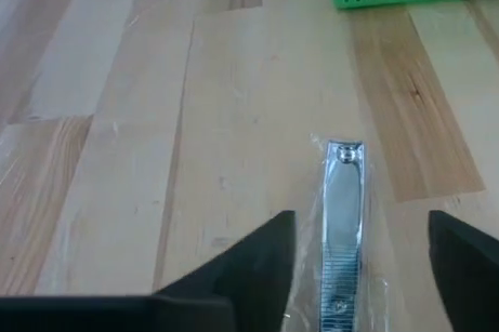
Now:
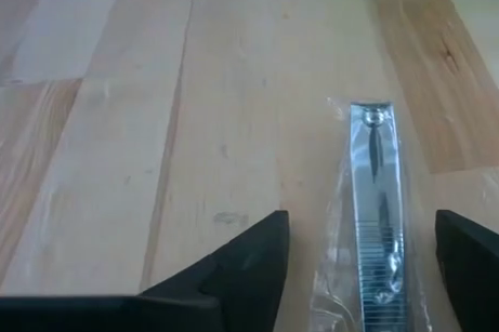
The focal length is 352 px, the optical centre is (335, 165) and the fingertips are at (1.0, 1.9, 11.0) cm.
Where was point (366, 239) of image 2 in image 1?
[330, 258]
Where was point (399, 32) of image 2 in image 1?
[375, 73]
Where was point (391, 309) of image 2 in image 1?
[344, 318]
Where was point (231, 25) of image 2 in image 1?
[226, 67]
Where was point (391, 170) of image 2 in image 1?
[357, 201]
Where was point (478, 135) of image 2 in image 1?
[440, 168]
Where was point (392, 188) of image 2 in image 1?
[356, 216]
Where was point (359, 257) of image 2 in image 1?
[323, 273]
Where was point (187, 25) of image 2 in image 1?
[186, 66]
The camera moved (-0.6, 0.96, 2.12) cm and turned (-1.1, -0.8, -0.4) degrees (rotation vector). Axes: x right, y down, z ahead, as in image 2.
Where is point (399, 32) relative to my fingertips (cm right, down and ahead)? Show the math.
Match in image 1: (375, 73)
Lens distortion: small
With the camera's turn undone = (375, 73) rotated by (1.1, 0.8, 0.4) degrees = (381, 66)
Shift in y = 66 - 32 = 34 px
Pixels from centre = 66 - 165 = -99 px
Depth = (focal length * move down - pixels from centre * move ahead) / shift = (352 * 0.96 - (-99) * 2.12) / 34 = (337.92 - (-209.88)) / 34 = 547.8 / 34 = 16.1 cm
Right of the camera = (x - centre x) * depth / focal length = (399 - 335) * 16.1 / 352 = 2.9 cm
Down from the camera = (y - centre y) * depth / focal length = (32 - 165) * 16.1 / 352 = -6.1 cm
Offset = (right, down, depth) - fingertips = (2.9, -6.1, 16.1) - (1.0, 1.9, 11.0) = (1.9, -8.0, 5.1) cm
Is that point where the fingertips would close? no
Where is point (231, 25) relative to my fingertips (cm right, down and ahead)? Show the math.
Match in image 1: (226, 67)
Lens distortion: small
With the camera's turn undone = (226, 67) rotated by (1.1, 0.8, 0.4) degrees = (231, 59)
Shift in y = 59 - 25 = 34 px
Pixels from centre = 59 - 165 = -106 px
Depth = (focal length * move down - pixels from centre * move ahead) / shift = (352 * 0.96 - (-106) * 2.12) / 34 = (337.92 - (-224.72)) / 34 = 562.64 / 34 = 16.5 cm
Right of the camera = (x - centre x) * depth / focal length = (231 - 335) * 16.5 / 352 = -4.9 cm
Down from the camera = (y - centre y) * depth / focal length = (25 - 165) * 16.5 / 352 = -6.6 cm
Offset = (right, down, depth) - fingertips = (-4.9, -6.6, 16.5) - (1.0, 1.9, 11.0) = (-5.9, -8.5, 5.5) cm
Is that point where the fingertips would close? no
